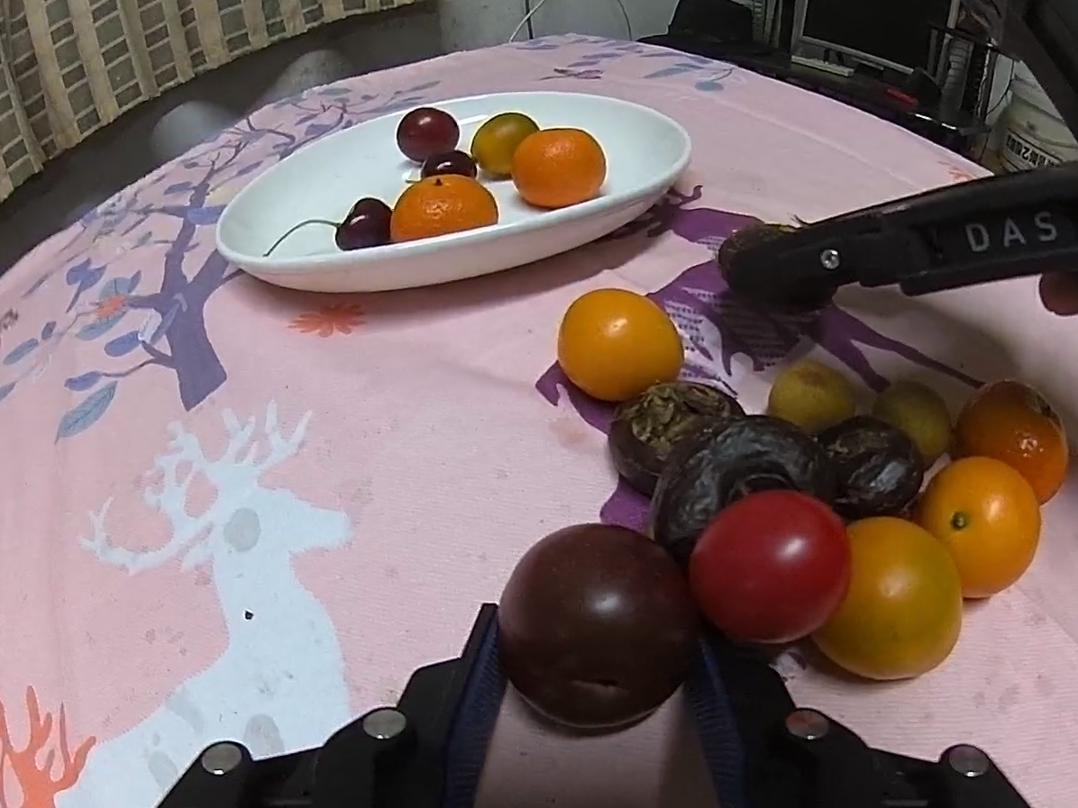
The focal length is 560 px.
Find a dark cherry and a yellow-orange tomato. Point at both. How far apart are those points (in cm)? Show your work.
Dark cherry: at (598, 616), depth ≈ 9.5 cm
Yellow-orange tomato: at (618, 344), depth ≈ 15.6 cm
Difference across the image ≈ 6.3 cm
Depth difference = 15.6 - 9.5 = 6.1 cm
Straight-line distance = sqrt(difference across the image^2 + depth difference^2) = sqrt(6.3^2 + 6.1^2) = 8.8 cm
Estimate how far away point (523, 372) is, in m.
0.18
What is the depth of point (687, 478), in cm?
11.8
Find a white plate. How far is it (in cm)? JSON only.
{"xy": [358, 161], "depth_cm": 29.9}
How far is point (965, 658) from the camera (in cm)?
11.6
